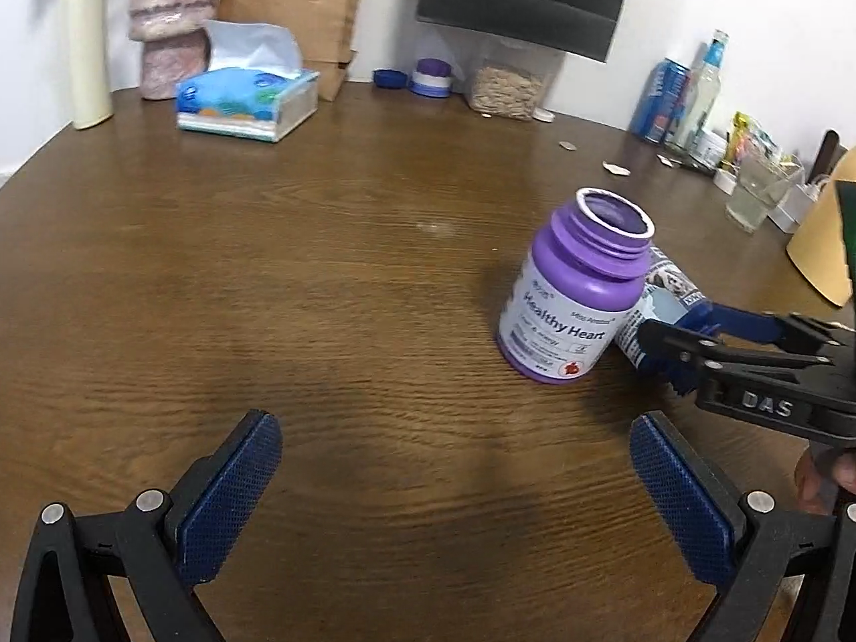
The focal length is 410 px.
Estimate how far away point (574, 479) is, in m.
0.18
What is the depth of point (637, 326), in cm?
21.4
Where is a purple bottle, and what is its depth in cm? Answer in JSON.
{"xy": [577, 286], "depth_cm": 18.1}
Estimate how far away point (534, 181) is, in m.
0.41
